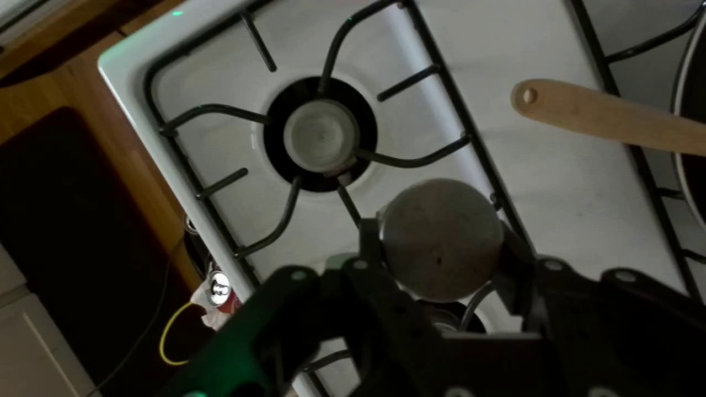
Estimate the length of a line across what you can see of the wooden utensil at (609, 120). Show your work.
Physical size ≈ 2.2 cm
Edge pixels: (605, 138), (616, 97)
Size in pixels = √((616 − 605)² + (138 − 97)²) = 42 px
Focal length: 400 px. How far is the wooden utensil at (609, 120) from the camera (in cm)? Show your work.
Distance = focal length × physical size ÷ size in pixels = 400 × 2.2 ÷ 42 = 21.0 cm
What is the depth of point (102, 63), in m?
0.337
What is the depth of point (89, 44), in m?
0.470
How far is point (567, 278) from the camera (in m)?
0.118
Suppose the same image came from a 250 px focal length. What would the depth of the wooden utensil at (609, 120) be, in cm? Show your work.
Distance = focal length × physical size ÷ size in pixels = 250 × 2.2 ÷ 42 = 13.1 cm
